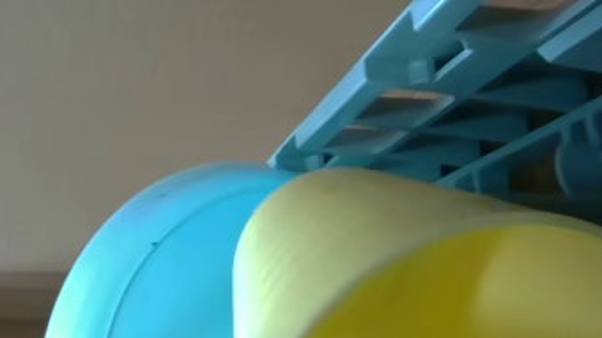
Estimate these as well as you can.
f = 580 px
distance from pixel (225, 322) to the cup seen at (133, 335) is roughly 3.6 centimeters
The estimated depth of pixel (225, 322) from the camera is 21.7 centimeters.
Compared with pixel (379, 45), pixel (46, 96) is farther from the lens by 21.5 centimeters.
